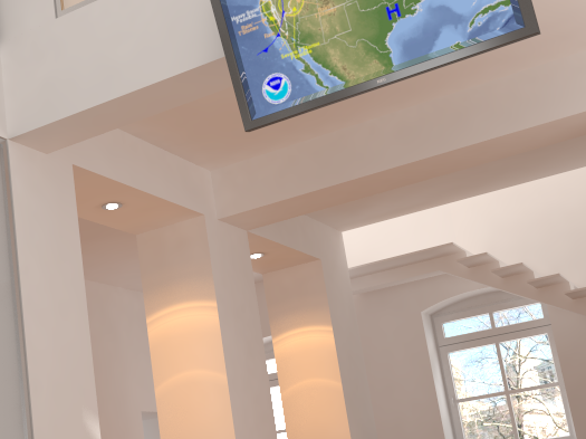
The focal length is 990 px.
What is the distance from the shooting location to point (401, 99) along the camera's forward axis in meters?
7.03

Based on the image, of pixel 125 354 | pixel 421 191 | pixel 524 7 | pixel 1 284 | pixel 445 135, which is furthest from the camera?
pixel 125 354

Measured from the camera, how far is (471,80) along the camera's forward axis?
6.92 meters

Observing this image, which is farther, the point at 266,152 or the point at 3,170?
the point at 266,152

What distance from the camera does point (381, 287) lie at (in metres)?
10.7

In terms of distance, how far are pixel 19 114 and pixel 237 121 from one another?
1810mm

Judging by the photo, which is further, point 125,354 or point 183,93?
point 125,354

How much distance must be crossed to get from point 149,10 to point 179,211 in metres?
2.34

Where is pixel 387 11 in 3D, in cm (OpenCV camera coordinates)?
(41, -92, 450)

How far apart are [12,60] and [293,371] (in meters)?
4.74

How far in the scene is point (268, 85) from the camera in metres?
4.73

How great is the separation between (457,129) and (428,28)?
8.66 ft

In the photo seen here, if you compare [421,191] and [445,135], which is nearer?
[445,135]

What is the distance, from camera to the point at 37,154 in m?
5.73

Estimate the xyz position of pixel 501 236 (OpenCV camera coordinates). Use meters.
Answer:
(2.19, 0.18, 10.79)

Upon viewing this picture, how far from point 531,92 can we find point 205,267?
102 inches

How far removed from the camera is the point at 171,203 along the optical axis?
7.12 metres

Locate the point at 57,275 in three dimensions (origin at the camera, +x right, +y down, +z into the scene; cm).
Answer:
(-136, 32, 561)

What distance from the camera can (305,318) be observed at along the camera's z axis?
9.44 metres

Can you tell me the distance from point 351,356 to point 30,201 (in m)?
4.72

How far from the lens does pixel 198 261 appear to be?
7.45 meters

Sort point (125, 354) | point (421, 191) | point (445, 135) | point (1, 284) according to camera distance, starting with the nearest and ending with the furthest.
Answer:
1. point (1, 284)
2. point (445, 135)
3. point (421, 191)
4. point (125, 354)

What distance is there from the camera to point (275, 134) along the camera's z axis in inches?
286
